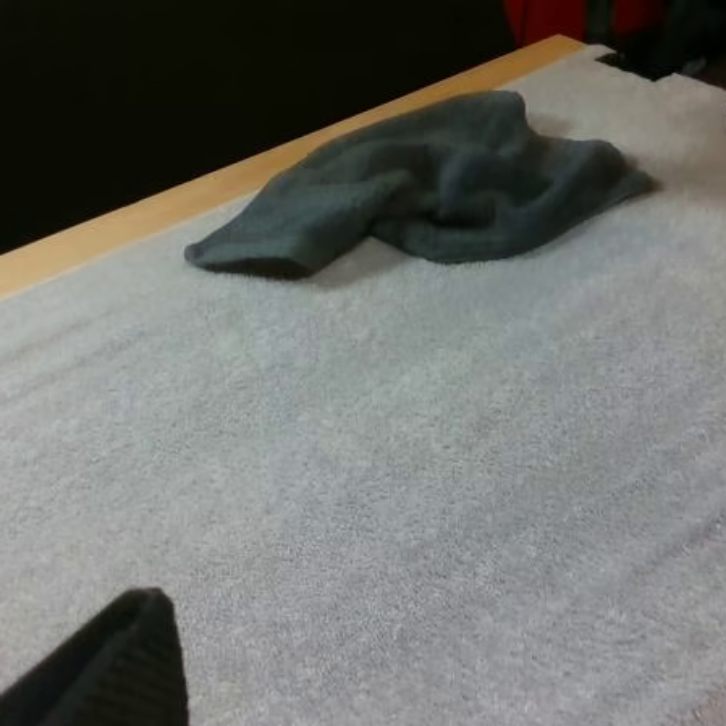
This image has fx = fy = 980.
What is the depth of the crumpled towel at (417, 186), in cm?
69.0
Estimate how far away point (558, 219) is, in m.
0.668
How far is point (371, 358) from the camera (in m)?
0.581
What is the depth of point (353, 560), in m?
0.468
